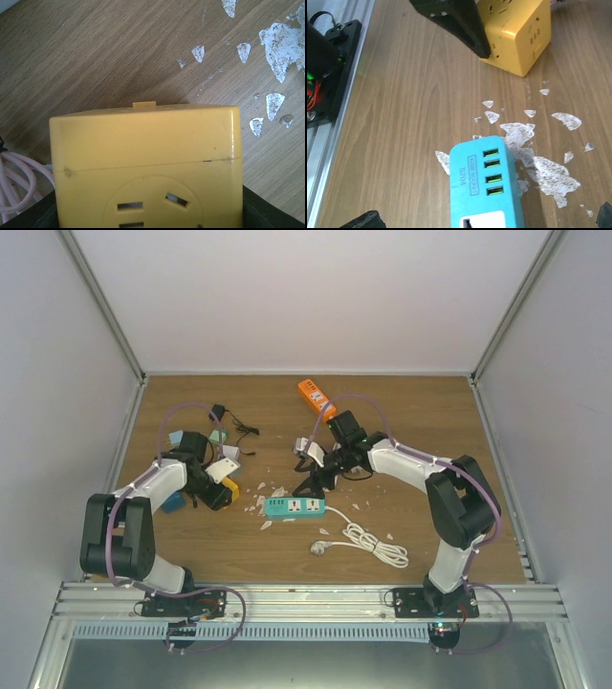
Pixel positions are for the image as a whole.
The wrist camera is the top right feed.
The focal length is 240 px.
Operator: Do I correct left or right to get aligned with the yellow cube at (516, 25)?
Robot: right
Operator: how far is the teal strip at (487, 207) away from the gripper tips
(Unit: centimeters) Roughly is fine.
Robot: 8
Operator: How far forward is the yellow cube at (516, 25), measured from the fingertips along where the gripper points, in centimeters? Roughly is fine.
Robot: 16
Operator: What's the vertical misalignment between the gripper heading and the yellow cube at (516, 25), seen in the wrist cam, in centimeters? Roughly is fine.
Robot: up: 7
